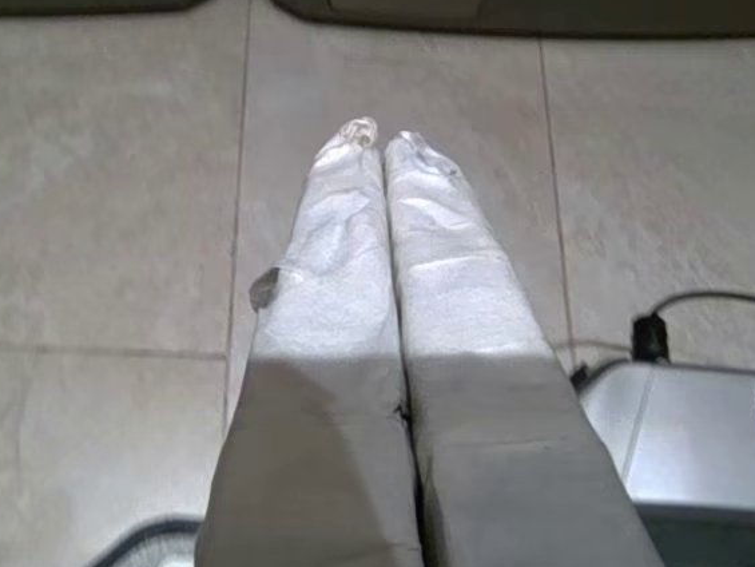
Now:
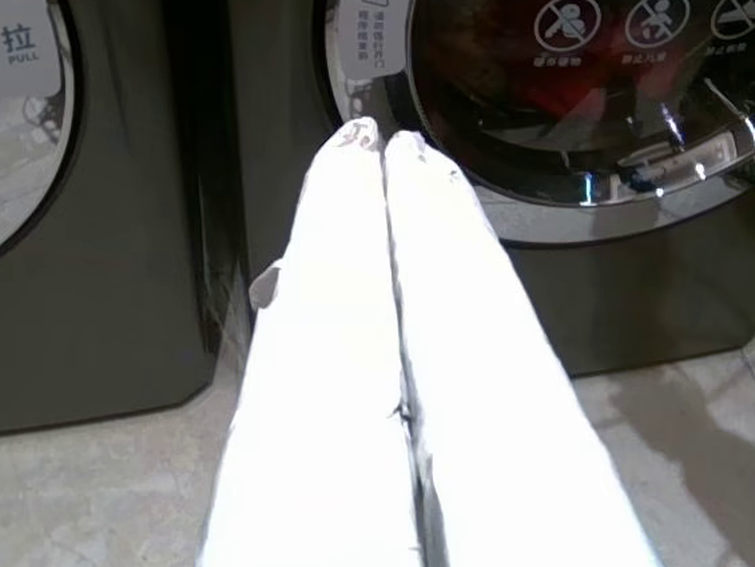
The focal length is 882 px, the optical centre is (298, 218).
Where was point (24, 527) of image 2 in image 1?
[6, 113]
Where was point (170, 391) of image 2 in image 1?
out of view
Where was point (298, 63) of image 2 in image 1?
out of view
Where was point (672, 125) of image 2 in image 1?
out of view
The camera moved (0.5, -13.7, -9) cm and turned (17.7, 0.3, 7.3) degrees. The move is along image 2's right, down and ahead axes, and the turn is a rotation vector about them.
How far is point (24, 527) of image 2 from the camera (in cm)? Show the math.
In image 1: (6, 113)
Lens distortion: small
Without the rotation = (6, 113) rotated by (-17.7, -0.3, -7.3) degrees = (2, 427)
Parallax in y = 427 - 527 = -100 px
Pixels from centre = 427 - 218 = 209 px
Depth = (focal length * move down - pixels from centre * move ahead) / parallax = (882 * (-13.7) - 209 * (-9)) / (-100) = (-12083.4 - (-1881)) / (-100) = -10202.4 / (-100) = 102.0 cm
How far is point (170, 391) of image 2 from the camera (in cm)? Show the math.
In image 1: out of view, so can't triangulate
Depth: about 106.5 cm
